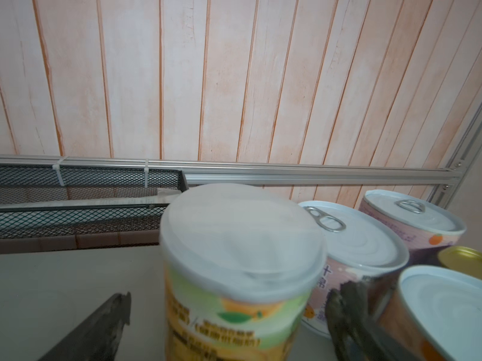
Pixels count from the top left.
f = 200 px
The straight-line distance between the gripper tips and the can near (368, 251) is 10cm.
